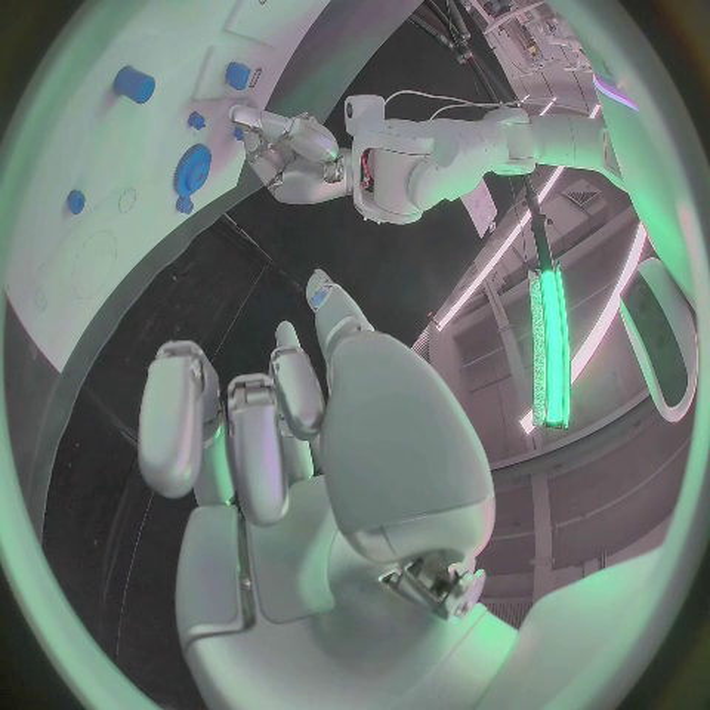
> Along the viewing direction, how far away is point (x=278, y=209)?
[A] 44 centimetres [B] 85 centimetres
B
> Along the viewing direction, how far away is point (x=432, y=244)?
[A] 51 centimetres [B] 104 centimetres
B
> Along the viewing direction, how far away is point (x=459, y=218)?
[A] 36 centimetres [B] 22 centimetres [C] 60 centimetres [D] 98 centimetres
D
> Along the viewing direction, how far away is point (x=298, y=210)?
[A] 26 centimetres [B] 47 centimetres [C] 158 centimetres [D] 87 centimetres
D
